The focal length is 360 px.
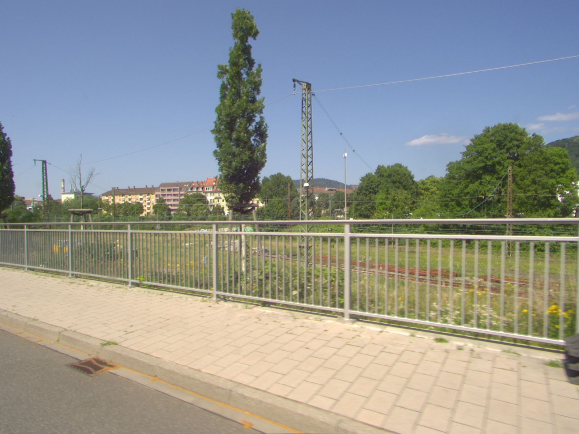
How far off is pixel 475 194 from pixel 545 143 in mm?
15081

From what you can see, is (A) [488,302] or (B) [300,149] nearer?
(B) [300,149]

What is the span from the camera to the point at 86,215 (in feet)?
40.6

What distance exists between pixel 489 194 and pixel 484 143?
1132cm

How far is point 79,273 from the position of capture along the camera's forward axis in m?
8.45

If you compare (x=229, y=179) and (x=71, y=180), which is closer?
(x=229, y=179)

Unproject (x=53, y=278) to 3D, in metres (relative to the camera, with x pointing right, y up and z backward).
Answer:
(-5.69, -1.42, -8.56)

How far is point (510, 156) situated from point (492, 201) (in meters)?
9.43

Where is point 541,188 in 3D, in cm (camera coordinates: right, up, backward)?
(4644, 493, -6538)

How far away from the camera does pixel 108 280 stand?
8.78 m

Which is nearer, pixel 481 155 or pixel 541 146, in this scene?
pixel 541 146

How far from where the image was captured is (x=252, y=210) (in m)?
8.07

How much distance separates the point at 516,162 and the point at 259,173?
8138 cm

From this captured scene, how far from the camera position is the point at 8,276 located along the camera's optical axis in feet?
29.3

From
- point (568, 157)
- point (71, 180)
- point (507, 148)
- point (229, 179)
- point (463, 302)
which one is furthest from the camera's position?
point (507, 148)

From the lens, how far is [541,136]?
68106 mm

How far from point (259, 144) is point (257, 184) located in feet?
2.90

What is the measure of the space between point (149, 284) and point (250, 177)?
300 cm

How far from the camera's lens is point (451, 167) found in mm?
79584

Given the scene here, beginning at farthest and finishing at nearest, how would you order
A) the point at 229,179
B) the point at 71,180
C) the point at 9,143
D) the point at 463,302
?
the point at 463,302
the point at 9,143
the point at 71,180
the point at 229,179

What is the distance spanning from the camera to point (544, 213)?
2606 inches

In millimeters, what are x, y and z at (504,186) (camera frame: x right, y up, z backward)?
(43955, 5920, -72682)

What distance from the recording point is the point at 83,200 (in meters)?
12.0
